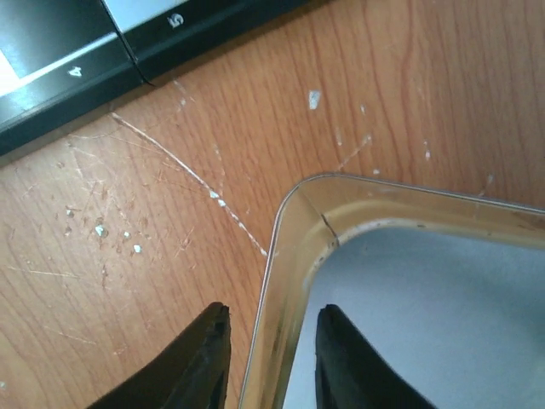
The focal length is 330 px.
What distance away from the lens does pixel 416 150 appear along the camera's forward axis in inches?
4.88

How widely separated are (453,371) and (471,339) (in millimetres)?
17

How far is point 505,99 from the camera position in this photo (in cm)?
12.1

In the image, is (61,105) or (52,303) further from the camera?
(52,303)

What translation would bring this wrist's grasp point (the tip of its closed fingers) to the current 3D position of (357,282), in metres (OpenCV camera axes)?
(0.032, -0.001, 0.036)

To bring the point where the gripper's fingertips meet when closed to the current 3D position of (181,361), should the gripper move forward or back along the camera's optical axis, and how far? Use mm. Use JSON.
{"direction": "back", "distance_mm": 35}

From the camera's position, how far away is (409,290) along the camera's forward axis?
0.436ft

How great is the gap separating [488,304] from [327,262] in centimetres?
7.2

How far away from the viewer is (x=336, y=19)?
112 millimetres

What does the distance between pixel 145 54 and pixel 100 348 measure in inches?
4.58

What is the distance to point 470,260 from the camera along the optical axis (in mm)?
132

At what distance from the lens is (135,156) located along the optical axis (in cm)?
11.9

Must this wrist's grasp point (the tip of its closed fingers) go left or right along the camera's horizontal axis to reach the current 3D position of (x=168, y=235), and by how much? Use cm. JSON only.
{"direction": "left", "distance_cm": 4.1}

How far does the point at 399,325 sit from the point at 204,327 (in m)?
0.095

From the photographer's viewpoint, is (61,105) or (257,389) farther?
(257,389)

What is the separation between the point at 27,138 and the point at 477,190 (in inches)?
6.26

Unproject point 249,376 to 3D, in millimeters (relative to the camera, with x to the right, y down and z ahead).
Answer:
(-9, 74, 142)

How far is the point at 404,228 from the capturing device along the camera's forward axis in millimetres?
127

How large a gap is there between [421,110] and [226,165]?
2.89 inches

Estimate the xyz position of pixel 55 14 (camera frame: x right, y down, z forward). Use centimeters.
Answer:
(-6.1, -5.3, 9.3)

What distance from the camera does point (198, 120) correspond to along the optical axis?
0.385 ft

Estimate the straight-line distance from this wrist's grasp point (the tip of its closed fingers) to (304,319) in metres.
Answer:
0.043

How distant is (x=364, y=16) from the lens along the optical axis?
0.367ft

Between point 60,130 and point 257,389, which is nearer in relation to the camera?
point 60,130

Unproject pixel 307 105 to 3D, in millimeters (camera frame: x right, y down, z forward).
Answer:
(13, -35, 118)
